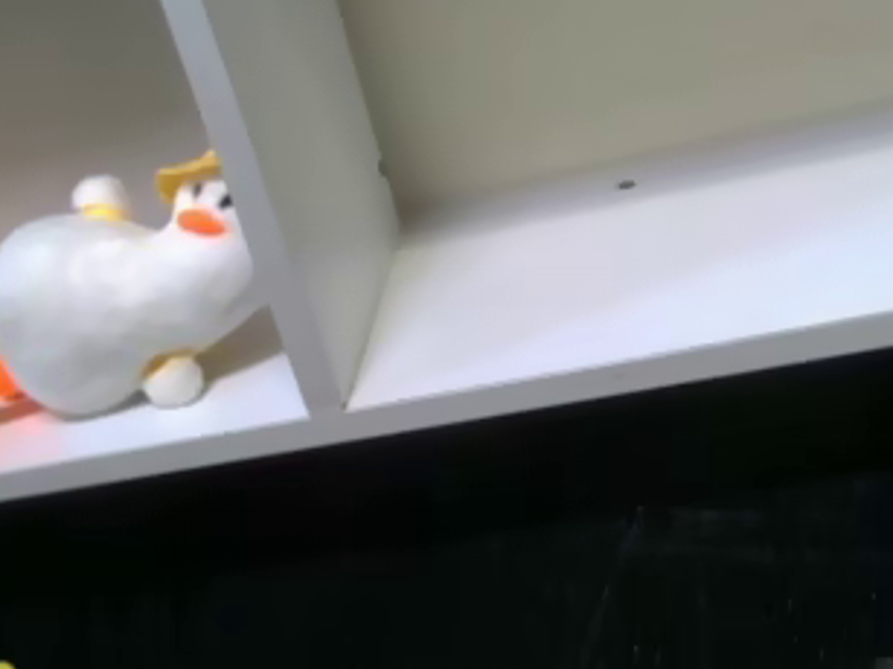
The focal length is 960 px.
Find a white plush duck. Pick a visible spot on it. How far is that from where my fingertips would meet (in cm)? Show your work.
Where the fingertips would meet: at (431, 656), depth: about 9.9 cm
White plush duck: at (114, 298), depth: about 34.0 cm
Forward = object depth - fingertip depth = 34.0 - 9.9 = 24.1 cm
Right of the fingertips: about -11.2 cm
Down from the fingertips: about -5.4 cm
Straight-line distance = sqrt(forward^2 + right^2 + down^2) = sqrt(24.1^2 + (-11.2)^2 + (-5.4)^2) = 27.1 cm
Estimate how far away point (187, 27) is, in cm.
26.6
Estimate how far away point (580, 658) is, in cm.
32.0
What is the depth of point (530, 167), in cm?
47.2
